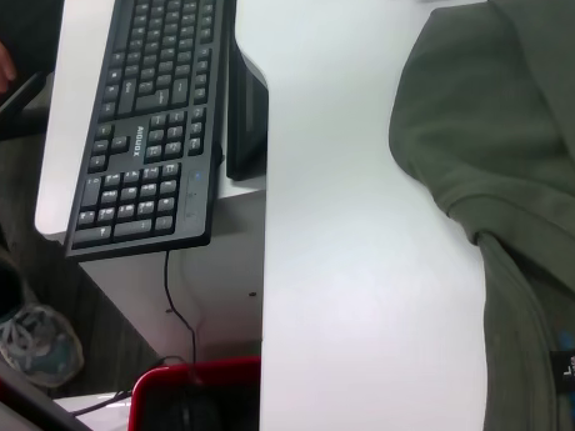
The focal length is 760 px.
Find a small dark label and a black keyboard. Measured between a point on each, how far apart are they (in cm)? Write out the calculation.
Small dark label: pixel (570, 377), depth ≈ 29.8 cm
Black keyboard: pixel (145, 193), depth ≈ 66.1 cm
Offset across the image ≈ 24.1 cm
Depth offset = 66.1 − 29.8 = 36.3 cm
Distance = √(offset across the image² + depth offset²) = √(24.1² + 36.3²) = 43.6 cm
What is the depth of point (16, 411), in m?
0.612
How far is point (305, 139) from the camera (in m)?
0.429
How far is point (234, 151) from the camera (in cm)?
67.5
